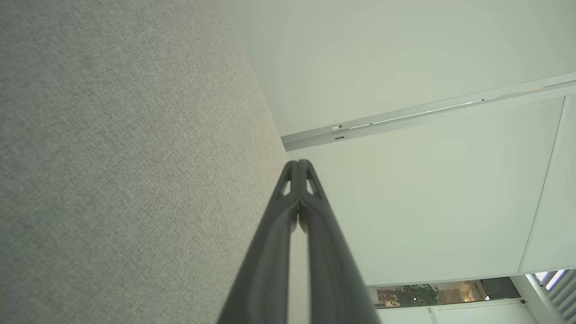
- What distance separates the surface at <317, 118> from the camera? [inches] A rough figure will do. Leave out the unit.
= 32
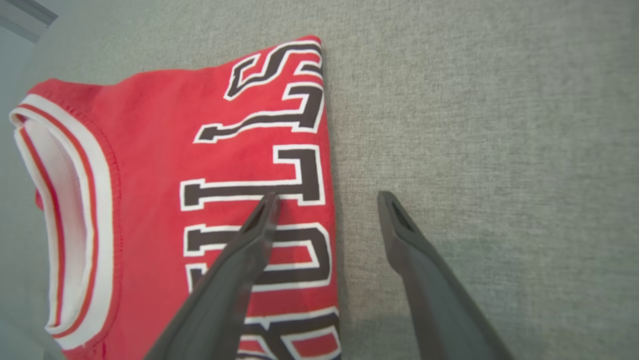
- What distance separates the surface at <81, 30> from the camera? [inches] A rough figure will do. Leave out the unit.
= 11
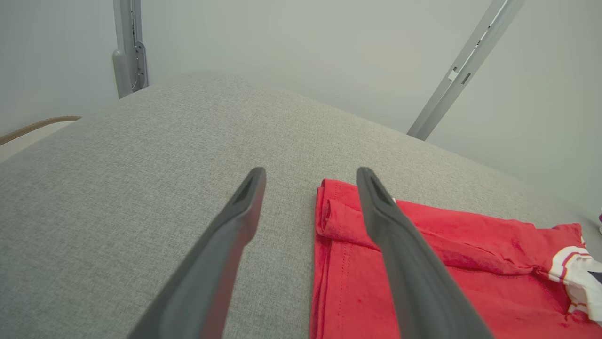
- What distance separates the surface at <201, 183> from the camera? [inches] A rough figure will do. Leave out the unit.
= 9
